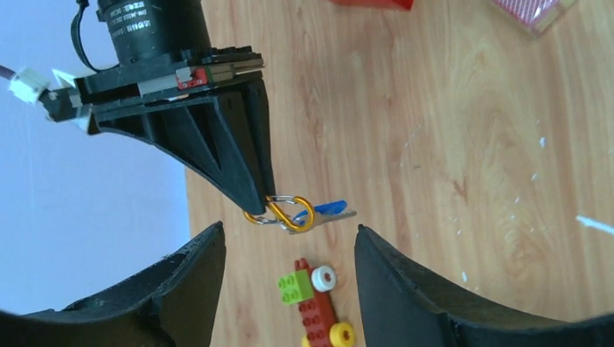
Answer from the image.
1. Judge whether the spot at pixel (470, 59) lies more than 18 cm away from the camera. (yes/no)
Yes
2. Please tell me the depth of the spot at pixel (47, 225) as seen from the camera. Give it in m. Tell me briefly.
In camera coordinates, the spot at pixel (47, 225) has a depth of 0.550 m.
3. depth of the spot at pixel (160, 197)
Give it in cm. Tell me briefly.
Looking through the camera, the spot at pixel (160, 197) is about 67.6 cm away.
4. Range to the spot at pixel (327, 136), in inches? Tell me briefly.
Along the camera's viewing axis, the spot at pixel (327, 136) is 17.3 in out.
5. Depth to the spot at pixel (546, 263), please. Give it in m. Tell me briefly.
From where the picture was taken, the spot at pixel (546, 263) is about 0.283 m away.
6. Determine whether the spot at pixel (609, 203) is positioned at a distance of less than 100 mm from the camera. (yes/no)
No
